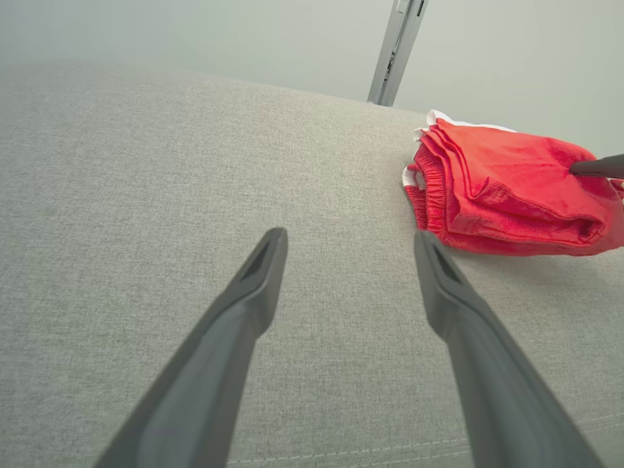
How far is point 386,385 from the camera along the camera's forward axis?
0.642 feet

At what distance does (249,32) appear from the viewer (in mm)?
736

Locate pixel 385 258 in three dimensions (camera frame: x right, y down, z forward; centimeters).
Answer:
(5.9, 1.9, 24.8)

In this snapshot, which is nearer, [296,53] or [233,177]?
[233,177]

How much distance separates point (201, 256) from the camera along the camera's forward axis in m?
0.224

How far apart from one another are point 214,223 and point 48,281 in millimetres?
102

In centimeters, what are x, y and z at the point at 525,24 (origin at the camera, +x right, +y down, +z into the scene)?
(53.7, -53.1, 71.9)

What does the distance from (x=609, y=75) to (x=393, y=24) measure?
65.9cm

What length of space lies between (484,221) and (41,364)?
0.289m

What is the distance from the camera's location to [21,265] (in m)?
0.201

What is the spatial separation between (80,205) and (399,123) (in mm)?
381

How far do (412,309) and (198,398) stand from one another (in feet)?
0.624

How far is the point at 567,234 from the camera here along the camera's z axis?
22.3 centimetres

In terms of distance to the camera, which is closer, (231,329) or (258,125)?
(231,329)

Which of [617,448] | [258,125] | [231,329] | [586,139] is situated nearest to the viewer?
[231,329]

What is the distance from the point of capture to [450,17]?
0.717m

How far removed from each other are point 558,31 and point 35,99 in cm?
107.0

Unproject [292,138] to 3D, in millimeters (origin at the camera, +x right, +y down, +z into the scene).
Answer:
(-21, -103, 344)

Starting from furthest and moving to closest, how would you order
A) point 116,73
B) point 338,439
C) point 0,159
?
point 116,73
point 0,159
point 338,439

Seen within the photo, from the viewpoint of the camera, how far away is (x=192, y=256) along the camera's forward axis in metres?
0.223

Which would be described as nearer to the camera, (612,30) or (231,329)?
(231,329)

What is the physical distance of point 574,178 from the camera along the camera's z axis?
244 millimetres

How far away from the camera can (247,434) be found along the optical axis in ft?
0.575
